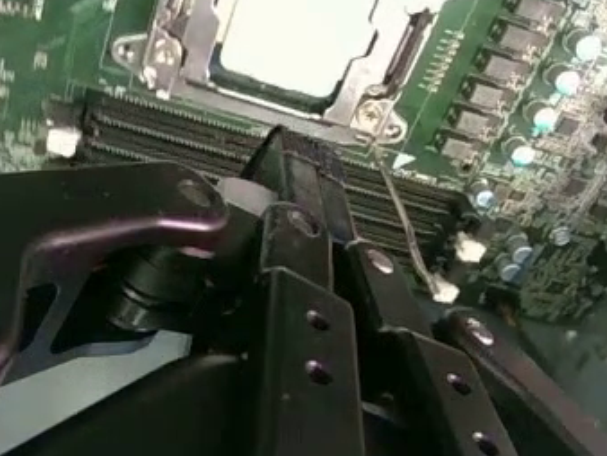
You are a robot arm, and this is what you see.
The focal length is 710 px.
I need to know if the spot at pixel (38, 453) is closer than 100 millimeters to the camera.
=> yep
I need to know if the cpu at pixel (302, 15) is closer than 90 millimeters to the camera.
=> nope
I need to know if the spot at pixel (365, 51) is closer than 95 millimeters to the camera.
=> nope
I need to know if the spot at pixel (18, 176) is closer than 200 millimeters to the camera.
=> yep
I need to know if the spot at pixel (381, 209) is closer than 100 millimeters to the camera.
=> nope
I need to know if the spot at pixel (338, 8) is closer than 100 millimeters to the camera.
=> nope
